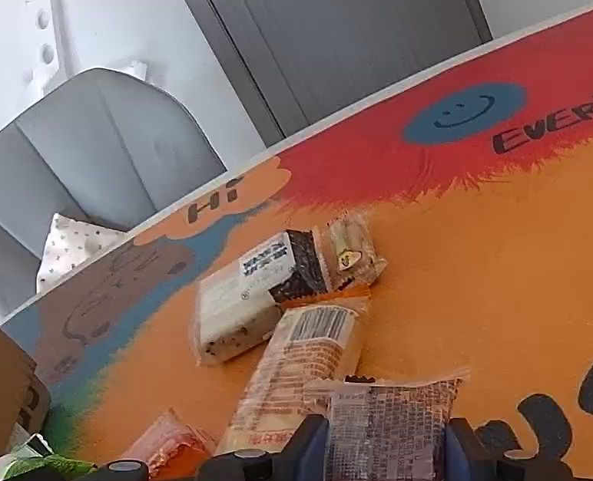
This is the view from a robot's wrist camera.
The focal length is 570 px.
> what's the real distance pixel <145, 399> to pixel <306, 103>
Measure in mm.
Around 1709 millimetres
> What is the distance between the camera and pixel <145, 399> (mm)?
Around 298 millimetres
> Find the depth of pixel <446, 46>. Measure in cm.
Around 186.7 centimetres
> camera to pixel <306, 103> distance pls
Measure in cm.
Around 191.3 centimetres
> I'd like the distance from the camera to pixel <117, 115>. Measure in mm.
Around 936 millimetres
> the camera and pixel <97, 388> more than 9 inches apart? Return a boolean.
True
